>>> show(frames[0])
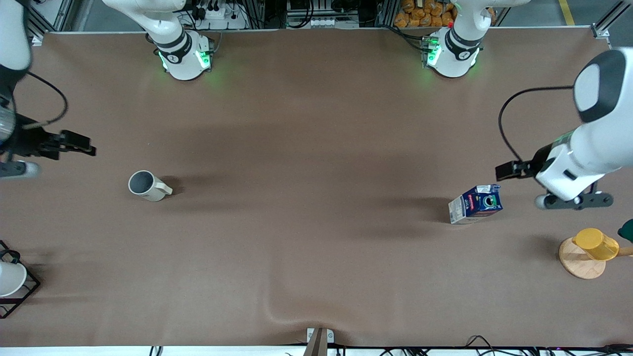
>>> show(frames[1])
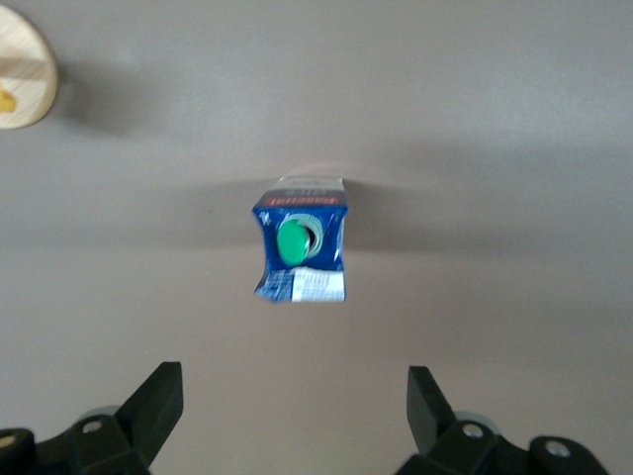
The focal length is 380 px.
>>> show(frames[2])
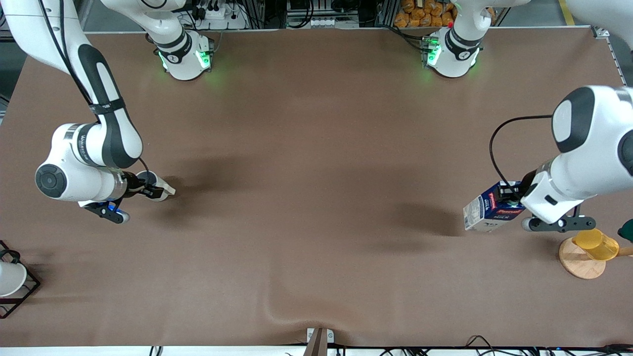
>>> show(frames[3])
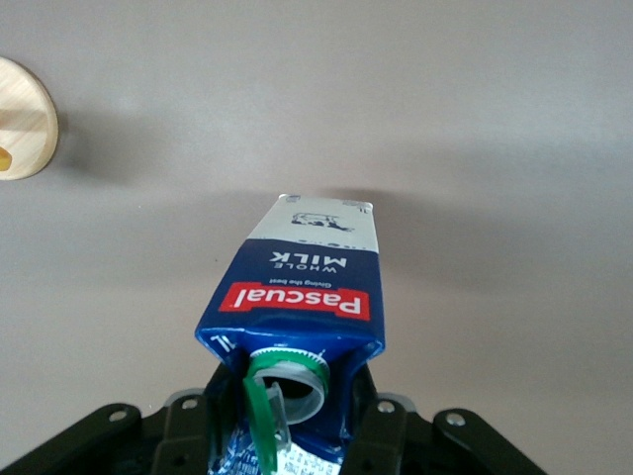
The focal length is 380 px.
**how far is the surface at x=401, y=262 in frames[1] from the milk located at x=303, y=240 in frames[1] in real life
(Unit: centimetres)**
25.1

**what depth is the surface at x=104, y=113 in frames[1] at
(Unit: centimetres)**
44.4

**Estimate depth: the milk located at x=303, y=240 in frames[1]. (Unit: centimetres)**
27.1

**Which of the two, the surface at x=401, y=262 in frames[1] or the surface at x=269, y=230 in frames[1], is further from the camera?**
surface at x=401, y=262 in frames[1]

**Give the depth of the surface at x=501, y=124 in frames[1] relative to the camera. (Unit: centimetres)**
44.1

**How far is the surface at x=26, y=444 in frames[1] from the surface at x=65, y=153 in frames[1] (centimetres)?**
45.7

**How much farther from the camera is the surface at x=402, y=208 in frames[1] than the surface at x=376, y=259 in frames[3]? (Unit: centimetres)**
28.8

